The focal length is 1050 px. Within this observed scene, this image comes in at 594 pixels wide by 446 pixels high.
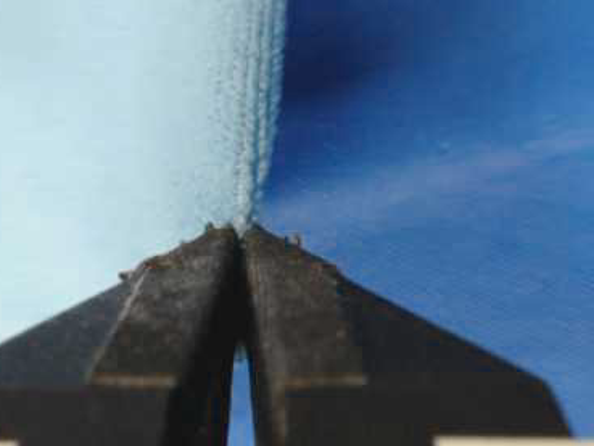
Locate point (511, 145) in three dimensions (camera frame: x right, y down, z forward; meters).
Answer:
(0.052, -0.019, 0.258)

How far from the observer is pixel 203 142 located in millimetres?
253

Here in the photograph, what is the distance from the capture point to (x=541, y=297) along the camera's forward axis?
0.852 ft

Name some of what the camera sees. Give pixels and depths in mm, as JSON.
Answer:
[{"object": "towel", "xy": [68, 31], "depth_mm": 250}]

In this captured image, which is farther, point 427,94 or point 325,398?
point 427,94

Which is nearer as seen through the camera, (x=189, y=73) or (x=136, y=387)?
(x=136, y=387)

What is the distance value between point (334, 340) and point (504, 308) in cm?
16.6

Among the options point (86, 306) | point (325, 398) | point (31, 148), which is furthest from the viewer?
point (31, 148)

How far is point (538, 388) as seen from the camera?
0.086 metres

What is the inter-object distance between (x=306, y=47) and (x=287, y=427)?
179mm

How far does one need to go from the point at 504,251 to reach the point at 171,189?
0.083 metres

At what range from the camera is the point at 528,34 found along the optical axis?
0.257 m

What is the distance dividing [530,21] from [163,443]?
196 millimetres

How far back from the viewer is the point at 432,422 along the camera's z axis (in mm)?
82

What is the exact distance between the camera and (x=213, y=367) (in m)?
0.121

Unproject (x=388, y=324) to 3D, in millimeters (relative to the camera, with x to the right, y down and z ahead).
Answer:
(9, 10, 104)

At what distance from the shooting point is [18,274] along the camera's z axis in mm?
253

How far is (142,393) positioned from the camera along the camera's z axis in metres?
0.087
